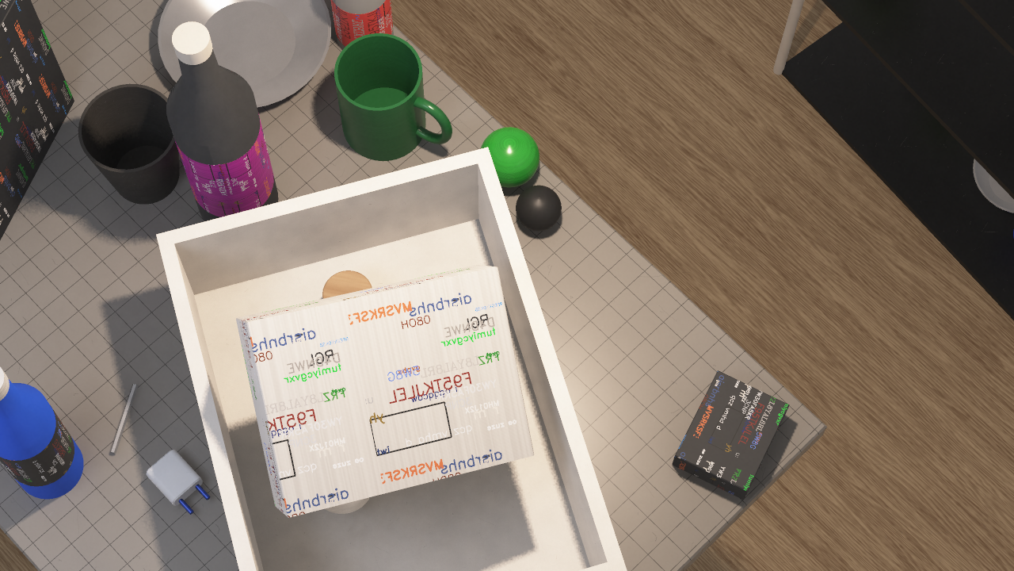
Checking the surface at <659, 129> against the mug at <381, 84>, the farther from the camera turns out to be the surface at <659, 129>.
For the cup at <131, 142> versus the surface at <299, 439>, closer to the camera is the surface at <299, 439>.
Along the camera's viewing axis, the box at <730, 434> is 1.64 m out.
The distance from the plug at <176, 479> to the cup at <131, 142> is 0.34 m.
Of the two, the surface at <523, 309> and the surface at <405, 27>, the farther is the surface at <405, 27>.
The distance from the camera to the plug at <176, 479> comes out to 1.63 m.
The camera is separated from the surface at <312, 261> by 1.73 m.
